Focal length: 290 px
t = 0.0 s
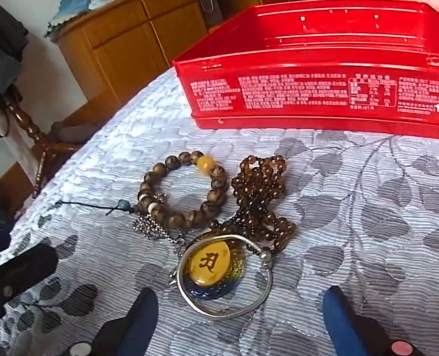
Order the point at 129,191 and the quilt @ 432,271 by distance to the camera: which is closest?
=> the quilt @ 432,271
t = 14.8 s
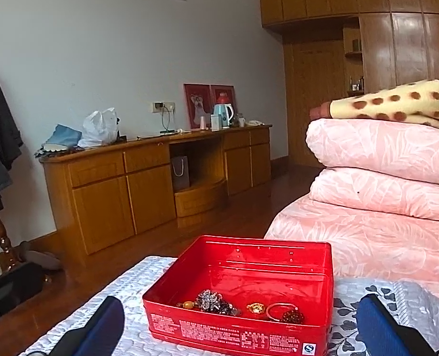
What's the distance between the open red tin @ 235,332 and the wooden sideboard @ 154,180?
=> 173.3 centimetres
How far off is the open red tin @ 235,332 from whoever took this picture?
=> 31.5 centimetres
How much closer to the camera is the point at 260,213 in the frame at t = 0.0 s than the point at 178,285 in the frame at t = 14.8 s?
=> 29.1 centimetres
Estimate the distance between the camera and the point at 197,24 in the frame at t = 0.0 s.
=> 170.0 centimetres
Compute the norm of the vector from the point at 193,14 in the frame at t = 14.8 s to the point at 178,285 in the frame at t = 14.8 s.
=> 298.5 centimetres
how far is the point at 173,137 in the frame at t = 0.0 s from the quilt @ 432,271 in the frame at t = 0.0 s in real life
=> 23.7 centimetres
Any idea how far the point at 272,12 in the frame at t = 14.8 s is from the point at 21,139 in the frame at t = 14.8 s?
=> 343.8 centimetres
